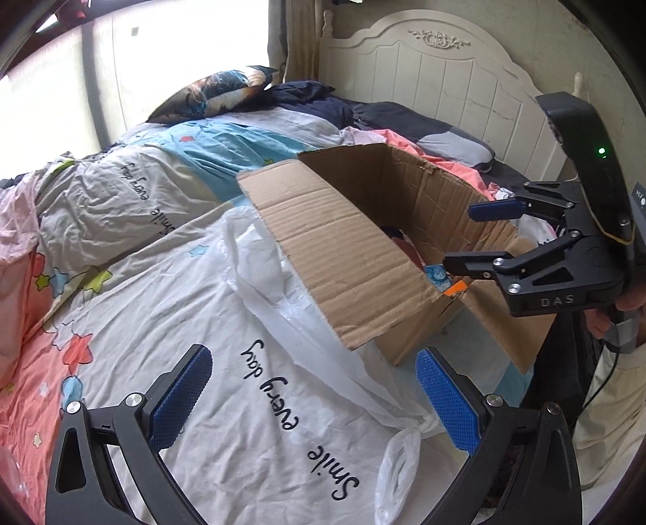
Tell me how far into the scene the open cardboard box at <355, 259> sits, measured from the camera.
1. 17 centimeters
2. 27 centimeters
1. 17 centimeters
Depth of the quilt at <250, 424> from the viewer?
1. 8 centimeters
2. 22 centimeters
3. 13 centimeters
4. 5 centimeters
2. 22 centimeters
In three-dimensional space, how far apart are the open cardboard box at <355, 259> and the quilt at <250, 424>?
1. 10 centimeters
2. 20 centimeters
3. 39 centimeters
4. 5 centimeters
2. 20 centimeters
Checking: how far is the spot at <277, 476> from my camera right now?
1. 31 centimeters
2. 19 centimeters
2. 19 centimeters
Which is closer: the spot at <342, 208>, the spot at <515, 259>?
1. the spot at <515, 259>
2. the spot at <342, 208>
1. the spot at <515, 259>
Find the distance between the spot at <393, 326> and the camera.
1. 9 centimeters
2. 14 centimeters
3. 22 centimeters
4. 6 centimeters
2. 14 centimeters
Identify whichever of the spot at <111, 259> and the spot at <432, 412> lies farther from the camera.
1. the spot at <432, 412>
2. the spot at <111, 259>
2. the spot at <111, 259>
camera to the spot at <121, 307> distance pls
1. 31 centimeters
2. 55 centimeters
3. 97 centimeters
1. 31 centimeters
